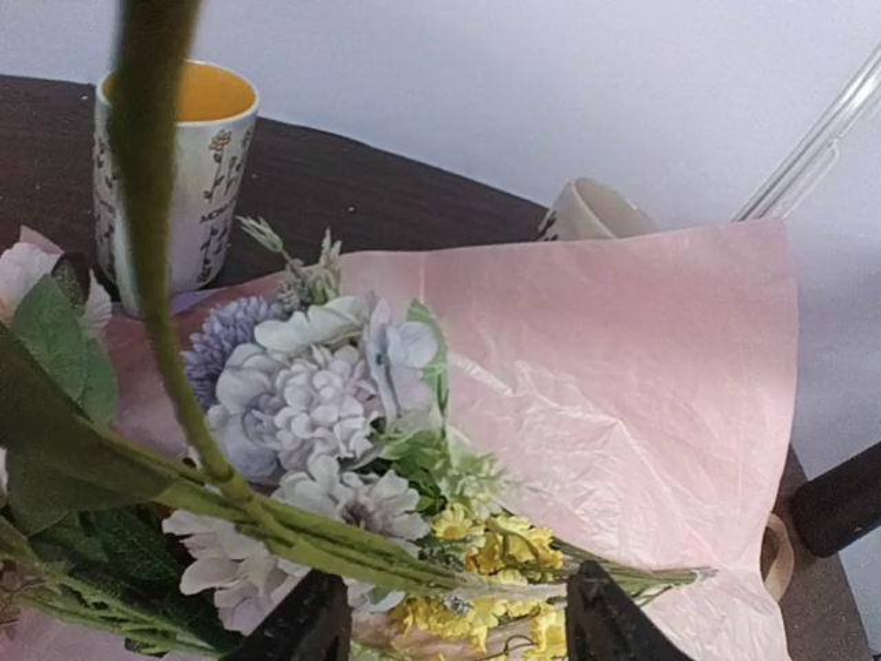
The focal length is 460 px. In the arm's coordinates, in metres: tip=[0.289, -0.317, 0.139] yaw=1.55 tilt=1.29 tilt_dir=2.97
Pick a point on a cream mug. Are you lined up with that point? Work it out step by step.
Cream mug: at (218, 102)
Where the gripper would land if lowered vertically: (323, 647)
Error right in the picture ~ -0.148 m
Error up in the picture ~ 0.219 m
Picture right, in the arm's axes = (cos(yaw), sin(yaw)) = (cos(1.55), sin(1.55)) = (0.021, 1.000)
Picture up, in the arm's axes = (-sin(yaw), cos(yaw)) = (-1.000, 0.021)
Move = error right * picture right + error up * picture up = -0.148 * (0.021, 1.000) + 0.219 * (-1.000, 0.021) = (-0.222, -0.143) m
Goal = tip + move = (0.289, -0.317) + (-0.222, -0.143) = (0.067, -0.460) m
Length of the move = sqrt((-0.222)**2 + (-0.143)**2) = 0.264 m
Lined up (within 0.02 m)? 0.264 >= 0.02, so no
